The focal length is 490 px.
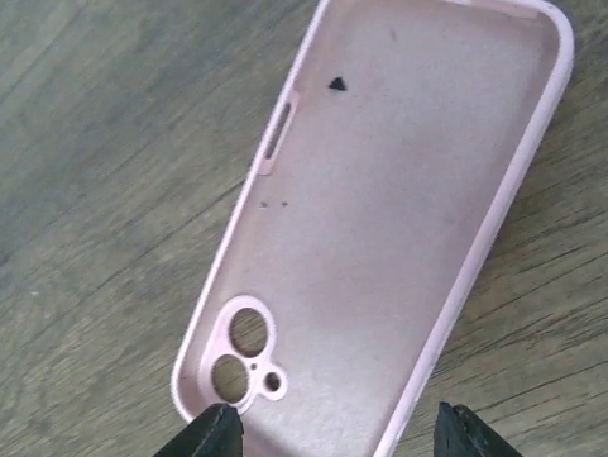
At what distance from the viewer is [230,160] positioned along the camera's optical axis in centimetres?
18.0

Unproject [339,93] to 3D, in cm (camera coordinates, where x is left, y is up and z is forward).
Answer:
(-1.1, 4.2, 15.5)

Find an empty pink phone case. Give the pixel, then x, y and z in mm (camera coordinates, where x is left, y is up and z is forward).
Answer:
(389, 219), at (-25, 3, 142)

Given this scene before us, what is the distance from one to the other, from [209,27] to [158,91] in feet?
0.106

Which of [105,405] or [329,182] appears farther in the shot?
[105,405]

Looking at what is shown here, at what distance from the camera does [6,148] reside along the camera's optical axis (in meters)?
0.249

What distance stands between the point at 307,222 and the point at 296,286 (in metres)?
0.021

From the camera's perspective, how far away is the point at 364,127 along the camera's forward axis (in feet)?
0.490

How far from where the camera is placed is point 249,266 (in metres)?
0.165

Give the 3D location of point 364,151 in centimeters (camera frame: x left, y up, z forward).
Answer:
(-1.8, 2.3, 14.9)

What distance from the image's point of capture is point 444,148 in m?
0.137

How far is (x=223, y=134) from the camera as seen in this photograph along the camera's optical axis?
183 mm

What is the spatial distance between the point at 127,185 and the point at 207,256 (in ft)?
0.171

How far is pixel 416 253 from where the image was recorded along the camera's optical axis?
0.450 feet

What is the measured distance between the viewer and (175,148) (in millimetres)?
194

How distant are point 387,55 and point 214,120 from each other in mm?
70

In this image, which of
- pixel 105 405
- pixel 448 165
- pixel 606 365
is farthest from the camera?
pixel 105 405

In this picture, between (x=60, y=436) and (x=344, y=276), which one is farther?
(x=60, y=436)
